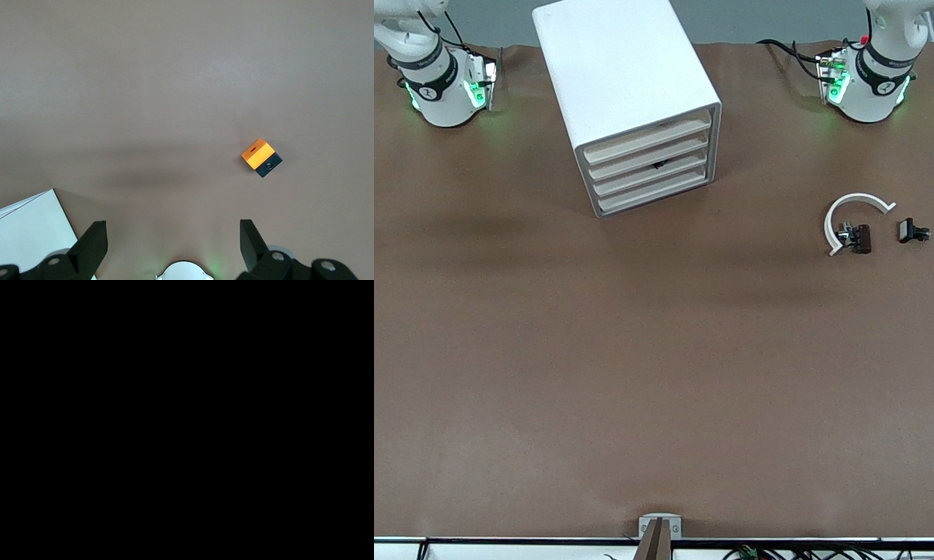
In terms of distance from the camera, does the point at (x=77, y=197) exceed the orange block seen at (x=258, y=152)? Yes.
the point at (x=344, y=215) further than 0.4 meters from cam Yes.
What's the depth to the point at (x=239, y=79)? About 0.621 meters.
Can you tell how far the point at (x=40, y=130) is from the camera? About 0.669 meters.
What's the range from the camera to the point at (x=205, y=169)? About 0.670 meters.
